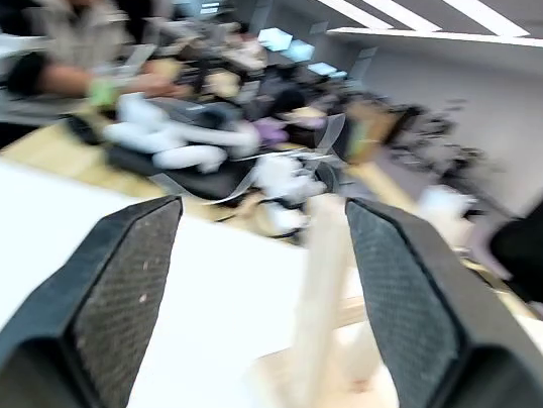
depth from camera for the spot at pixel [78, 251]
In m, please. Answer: around 0.063 m
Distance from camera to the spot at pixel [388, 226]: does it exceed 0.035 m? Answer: yes
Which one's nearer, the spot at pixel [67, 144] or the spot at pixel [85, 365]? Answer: the spot at pixel [85, 365]
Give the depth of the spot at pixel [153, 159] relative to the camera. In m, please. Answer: around 0.603 m
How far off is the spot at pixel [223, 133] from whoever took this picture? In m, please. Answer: around 0.688 m
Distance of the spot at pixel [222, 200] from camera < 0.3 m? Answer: no
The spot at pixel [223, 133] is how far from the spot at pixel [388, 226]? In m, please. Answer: around 0.653 m
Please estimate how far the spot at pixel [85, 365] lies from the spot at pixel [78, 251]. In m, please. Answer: around 0.022 m
